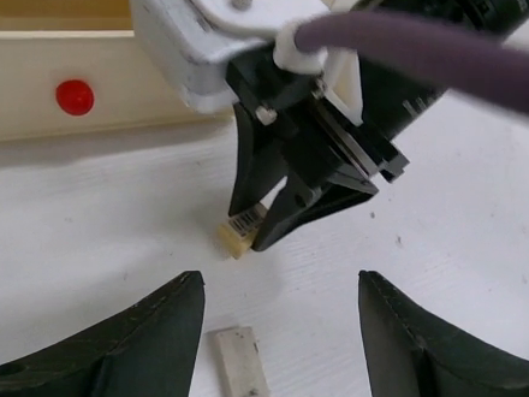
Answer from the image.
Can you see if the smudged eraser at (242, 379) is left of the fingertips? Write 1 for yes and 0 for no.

1

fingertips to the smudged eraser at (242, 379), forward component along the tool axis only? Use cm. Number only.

1.3

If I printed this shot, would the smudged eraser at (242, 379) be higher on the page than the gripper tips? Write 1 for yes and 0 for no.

0

